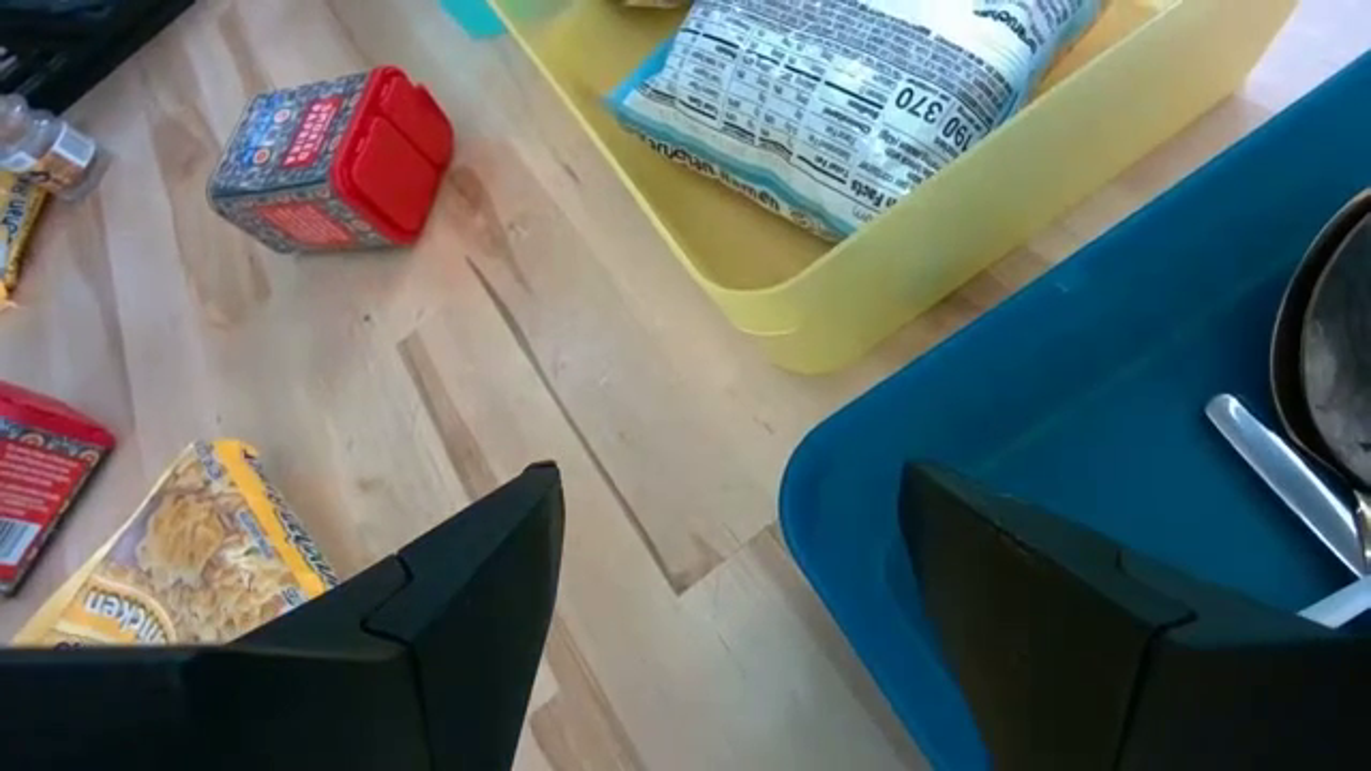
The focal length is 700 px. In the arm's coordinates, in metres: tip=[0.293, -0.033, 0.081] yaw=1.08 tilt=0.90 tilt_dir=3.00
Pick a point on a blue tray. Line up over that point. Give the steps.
Blue tray: pixel (1072, 493)
Where the gripper would land: (791, 536)
Gap right in the image ~ 0.056 m
Gap up in the image ~ 0.020 m
Image right, in the arm's axes = (cos(yaw), sin(yaw)) = (cos(1.08), sin(1.08)) = (0.471, 0.882)
Image up, in the arm's axes = (-sin(yaw), cos(yaw)) = (-0.882, 0.471)
Move = gap right * image right + gap up * image up = 0.056 * (0.471, 0.882) + 0.020 * (-0.882, 0.471) = (0.009, 0.059) m
Goal = tip + move = (0.293, -0.033) + (0.009, 0.059) = (0.302, 0.026) m
Length of the move = sqrt(0.009**2 + 0.059**2) = 0.060 m
Lined up before the move (within 0.02 m)? 0.060 >= 0.02, so no
